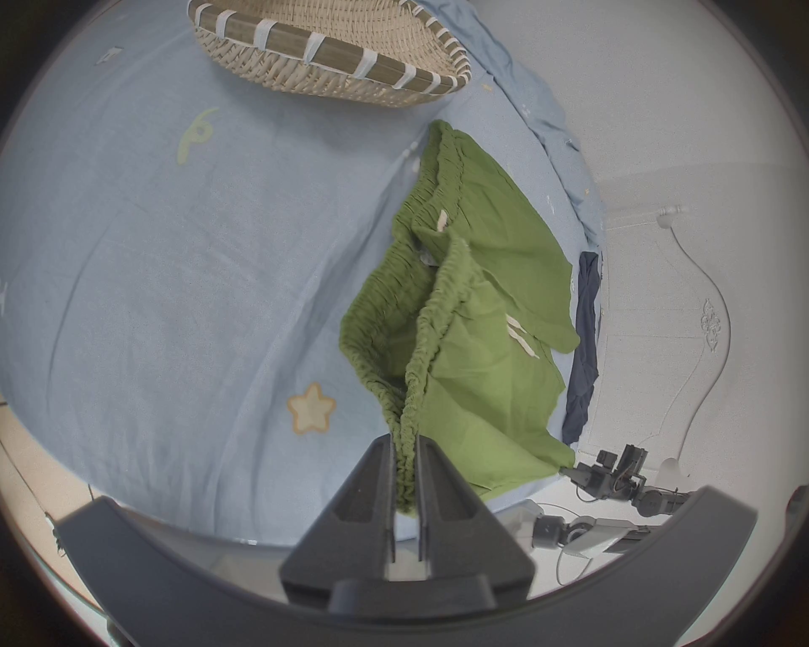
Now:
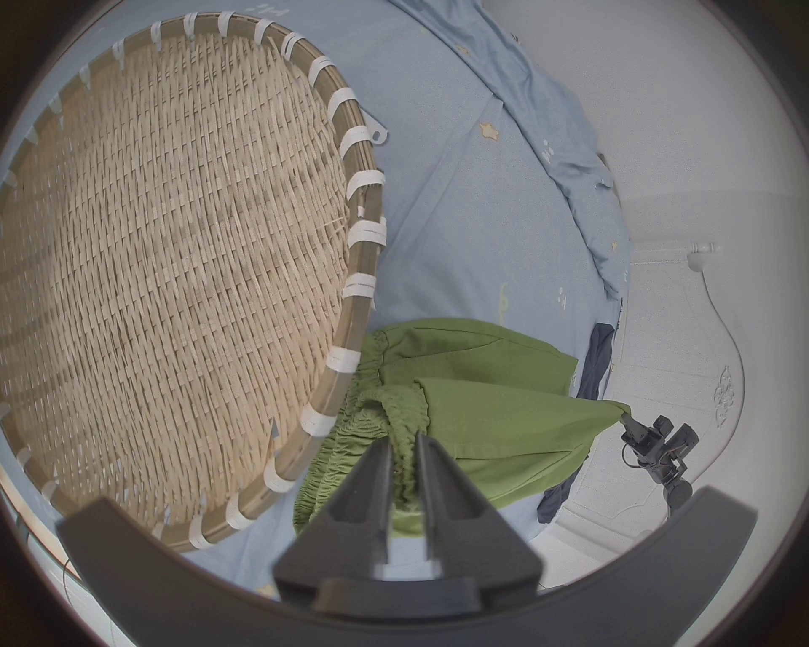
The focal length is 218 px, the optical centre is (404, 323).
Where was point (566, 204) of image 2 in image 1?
[543, 149]
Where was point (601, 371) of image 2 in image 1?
[593, 290]
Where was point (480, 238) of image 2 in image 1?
[490, 131]
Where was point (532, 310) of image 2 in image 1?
[529, 193]
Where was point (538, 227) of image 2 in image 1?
[524, 149]
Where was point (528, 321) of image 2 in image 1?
[528, 198]
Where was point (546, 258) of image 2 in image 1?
[533, 170]
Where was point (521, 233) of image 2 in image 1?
[514, 144]
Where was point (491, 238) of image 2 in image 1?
[496, 135]
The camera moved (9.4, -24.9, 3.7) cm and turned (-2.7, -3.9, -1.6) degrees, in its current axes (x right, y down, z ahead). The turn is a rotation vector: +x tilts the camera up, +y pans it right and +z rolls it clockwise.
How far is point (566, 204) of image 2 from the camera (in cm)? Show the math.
In image 1: (543, 149)
Lens distortion: too large to triangulate
Depth ≈ 36.5 cm
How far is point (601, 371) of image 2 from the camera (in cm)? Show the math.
In image 1: (593, 290)
Lens distortion: too large to triangulate
Depth ≈ 47.9 cm
